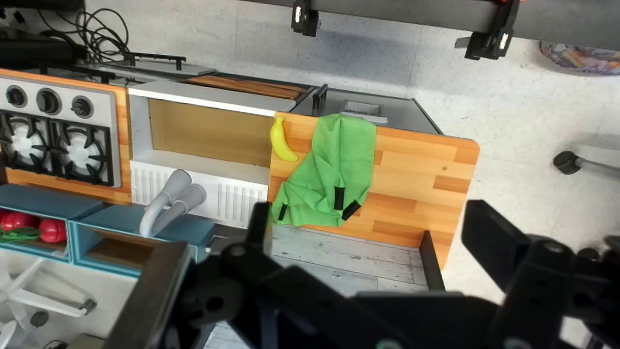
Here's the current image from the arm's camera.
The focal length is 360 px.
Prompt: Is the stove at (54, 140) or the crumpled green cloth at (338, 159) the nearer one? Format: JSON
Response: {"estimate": "crumpled green cloth"}

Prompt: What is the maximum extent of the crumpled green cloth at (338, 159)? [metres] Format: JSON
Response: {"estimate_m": 0.238}

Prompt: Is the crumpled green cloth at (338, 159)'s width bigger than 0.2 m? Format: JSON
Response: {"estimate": false}

